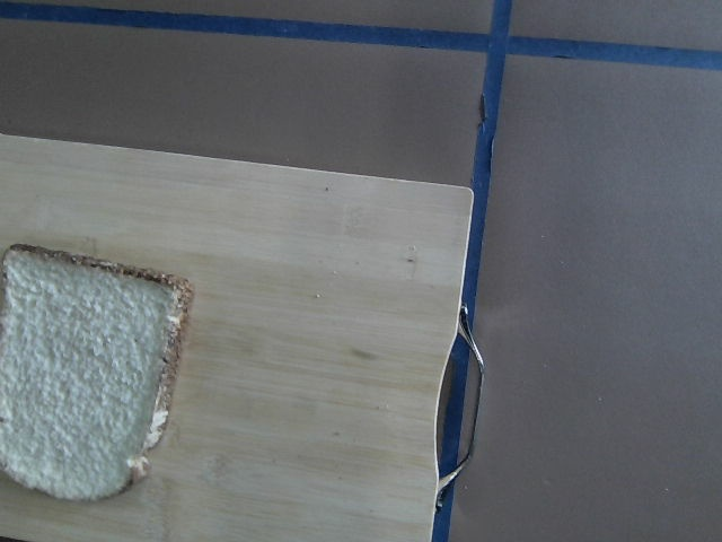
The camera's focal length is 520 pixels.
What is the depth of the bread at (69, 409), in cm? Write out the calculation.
Real size ~ 14.4 cm
Endpoints: (52, 495), (100, 261)
Apparent size = sqrt((100 - 52)**2 + (495 - 261)**2) = 239 px
Depth = focal length * real size / apparent size = 520 * 14.4 / 239 = 31.3 cm
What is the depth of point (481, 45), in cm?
29.8
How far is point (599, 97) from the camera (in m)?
0.292
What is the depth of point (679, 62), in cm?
28.7
